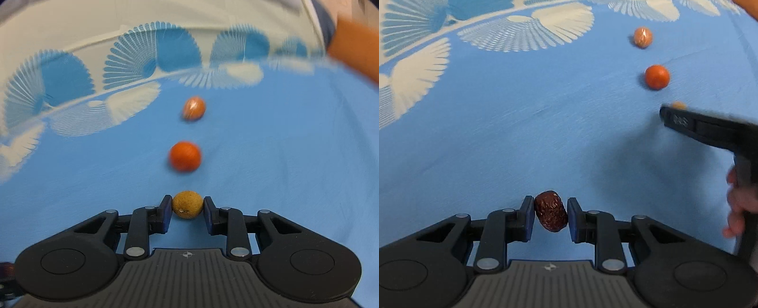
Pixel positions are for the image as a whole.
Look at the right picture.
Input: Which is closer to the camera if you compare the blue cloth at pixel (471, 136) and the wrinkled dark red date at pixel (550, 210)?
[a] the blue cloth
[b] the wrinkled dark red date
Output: b
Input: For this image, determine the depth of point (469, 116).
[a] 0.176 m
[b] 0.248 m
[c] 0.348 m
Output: b
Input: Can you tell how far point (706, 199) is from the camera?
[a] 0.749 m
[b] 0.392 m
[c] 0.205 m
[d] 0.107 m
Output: c
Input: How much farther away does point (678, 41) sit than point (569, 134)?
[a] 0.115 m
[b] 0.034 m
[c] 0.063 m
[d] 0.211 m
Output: a
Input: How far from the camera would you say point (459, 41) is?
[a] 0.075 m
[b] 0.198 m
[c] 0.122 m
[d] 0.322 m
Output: d
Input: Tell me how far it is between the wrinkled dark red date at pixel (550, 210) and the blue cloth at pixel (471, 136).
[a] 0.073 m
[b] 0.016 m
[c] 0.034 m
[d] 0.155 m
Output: d
